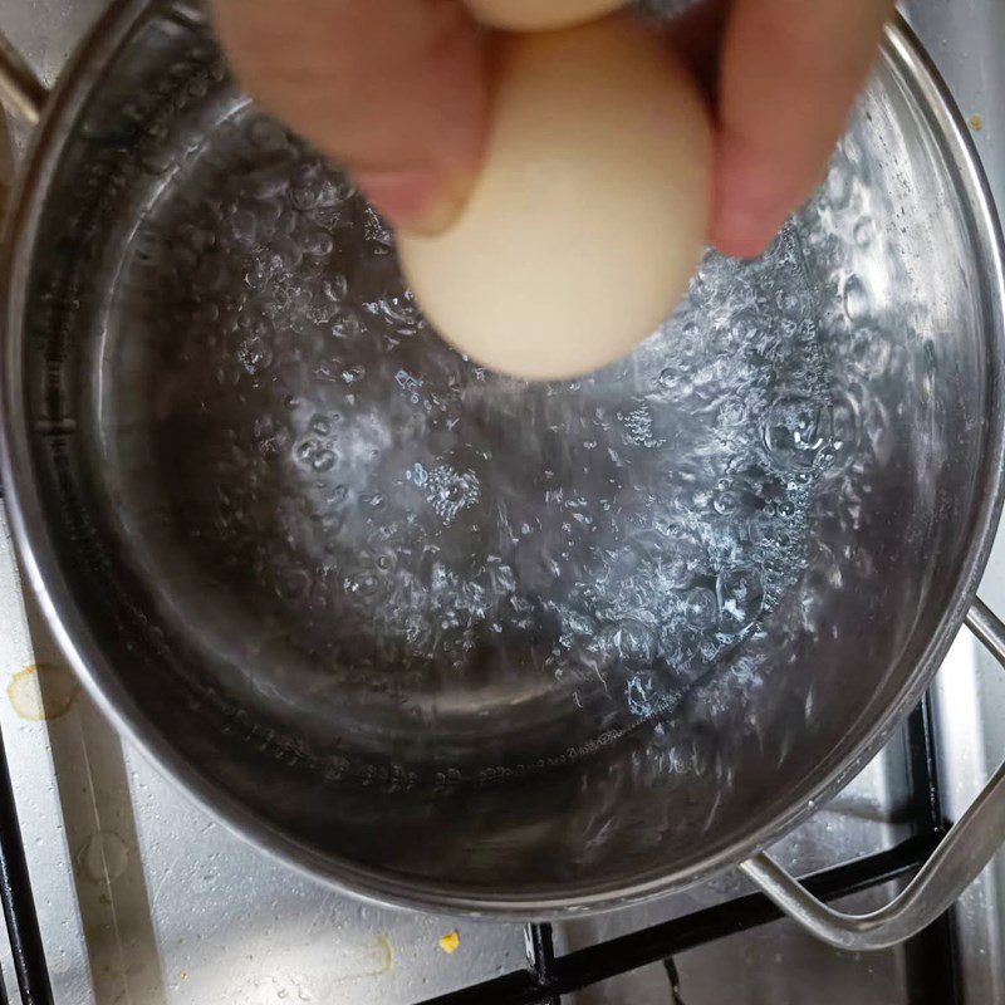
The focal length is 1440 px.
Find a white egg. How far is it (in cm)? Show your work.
Pixel: (573, 206)
Edges: (503, 372), (648, 33)
Span in the image = √((648 − 503)² + (372 − 33)²) = 369 px
Real span ≈ 5.2 cm
Depth = focal length × real span / span in the image = 1440 × 5.2 / 369 = 20.3 cm
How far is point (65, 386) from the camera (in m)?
0.238
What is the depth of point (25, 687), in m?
0.251
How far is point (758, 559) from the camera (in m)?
0.267
